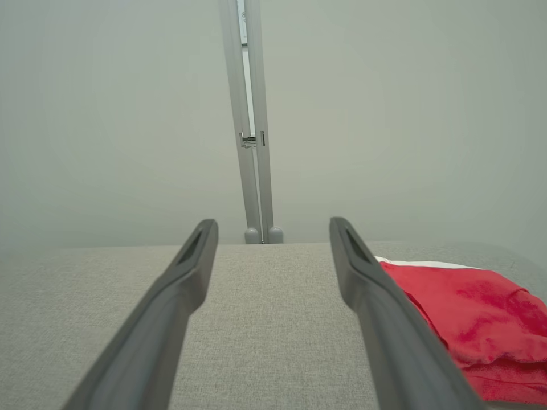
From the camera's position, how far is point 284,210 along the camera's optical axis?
2.450 ft

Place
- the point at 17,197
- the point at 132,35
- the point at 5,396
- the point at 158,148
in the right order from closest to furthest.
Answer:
the point at 5,396 → the point at 132,35 → the point at 158,148 → the point at 17,197

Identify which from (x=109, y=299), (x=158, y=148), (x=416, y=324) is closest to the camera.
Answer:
(x=416, y=324)

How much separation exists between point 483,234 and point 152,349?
0.866m

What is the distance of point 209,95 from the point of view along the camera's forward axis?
2.070ft

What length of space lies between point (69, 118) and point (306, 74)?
1.902ft

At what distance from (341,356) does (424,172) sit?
541mm

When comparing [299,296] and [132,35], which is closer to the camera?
[299,296]

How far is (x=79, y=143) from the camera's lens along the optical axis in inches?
27.03

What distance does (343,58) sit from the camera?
587 millimetres

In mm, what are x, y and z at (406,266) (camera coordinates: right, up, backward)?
(152, -70, -325)

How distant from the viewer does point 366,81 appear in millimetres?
600

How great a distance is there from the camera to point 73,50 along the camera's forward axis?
23.43 inches

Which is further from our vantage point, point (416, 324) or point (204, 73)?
point (204, 73)

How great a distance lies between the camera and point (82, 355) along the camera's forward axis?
0.278m

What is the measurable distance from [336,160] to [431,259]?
0.331 m

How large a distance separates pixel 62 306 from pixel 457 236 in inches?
32.98

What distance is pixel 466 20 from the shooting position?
21.21 inches

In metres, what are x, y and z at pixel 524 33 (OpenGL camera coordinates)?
(0.490, 0.335, -0.535)

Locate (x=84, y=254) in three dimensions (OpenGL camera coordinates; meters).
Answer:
(-0.335, -0.088, -0.480)

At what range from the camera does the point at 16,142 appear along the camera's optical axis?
0.691 metres

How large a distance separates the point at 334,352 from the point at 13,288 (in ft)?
1.499
